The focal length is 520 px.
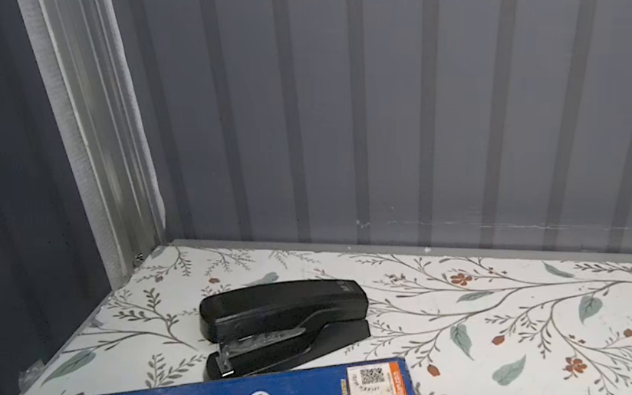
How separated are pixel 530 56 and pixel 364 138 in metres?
0.144

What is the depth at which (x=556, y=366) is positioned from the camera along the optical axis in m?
0.289

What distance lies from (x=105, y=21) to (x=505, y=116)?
0.322 meters

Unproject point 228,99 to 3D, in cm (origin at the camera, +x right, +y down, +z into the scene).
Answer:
(-6.8, -7.3, 45.7)

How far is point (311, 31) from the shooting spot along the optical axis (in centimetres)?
42.0

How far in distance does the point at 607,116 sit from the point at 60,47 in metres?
0.422

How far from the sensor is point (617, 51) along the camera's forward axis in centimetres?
37.2

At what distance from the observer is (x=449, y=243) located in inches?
18.20

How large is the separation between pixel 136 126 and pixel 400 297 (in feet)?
0.887

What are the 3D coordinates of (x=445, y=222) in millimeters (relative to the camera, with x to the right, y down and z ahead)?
(119, 22, 456)

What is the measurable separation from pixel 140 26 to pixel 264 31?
100mm

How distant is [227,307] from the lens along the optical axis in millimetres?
298

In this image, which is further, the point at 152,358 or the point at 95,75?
the point at 95,75

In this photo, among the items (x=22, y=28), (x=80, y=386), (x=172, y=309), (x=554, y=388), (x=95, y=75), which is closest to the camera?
(x=554, y=388)

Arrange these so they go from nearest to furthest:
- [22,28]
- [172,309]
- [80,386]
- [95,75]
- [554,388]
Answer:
[554,388] < [80,386] < [172,309] < [22,28] < [95,75]

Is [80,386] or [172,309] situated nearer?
[80,386]

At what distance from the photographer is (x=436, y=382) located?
290 mm

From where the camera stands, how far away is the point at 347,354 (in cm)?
32.1

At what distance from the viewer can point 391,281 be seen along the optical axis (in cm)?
38.7

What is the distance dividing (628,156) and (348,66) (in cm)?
23.8

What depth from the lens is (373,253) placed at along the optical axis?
429mm

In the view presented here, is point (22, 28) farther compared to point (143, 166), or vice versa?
point (143, 166)

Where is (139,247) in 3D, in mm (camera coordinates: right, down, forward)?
(-158, 47, 503)
